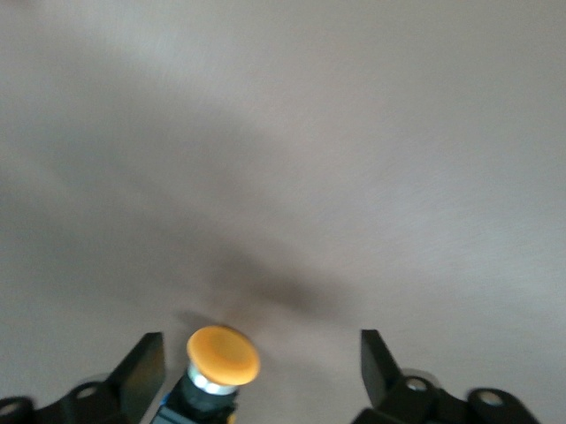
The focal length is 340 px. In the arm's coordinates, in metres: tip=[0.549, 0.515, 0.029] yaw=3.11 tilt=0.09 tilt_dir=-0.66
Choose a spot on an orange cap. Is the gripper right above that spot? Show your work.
Orange cap: at (223, 353)
Spot straight below the gripper: (270, 312)
Gap right in the picture ≈ -0.023 m
Gap up in the picture ≈ -0.014 m
Picture right, in the arm's axes = (cos(yaw), sin(yaw)) = (cos(3.11), sin(3.11)) = (-1.000, 0.032)
Picture up, in the arm's axes = (-sin(yaw), cos(yaw)) = (-0.032, -1.000)
Move = gap right × picture right + gap up × picture up = -0.023 × (-1.000, 0.032) + (-0.014) × (-0.032, -1.000) = (0.023, 0.013) m
Goal = tip + move = (0.549, 0.515) + (0.023, 0.013) = (0.572, 0.528) m
Distance to move = √(0.023² + 0.013²) = 0.026 m
Lined up (within 0.02 m)? 0.026 ≥ 0.02, so no
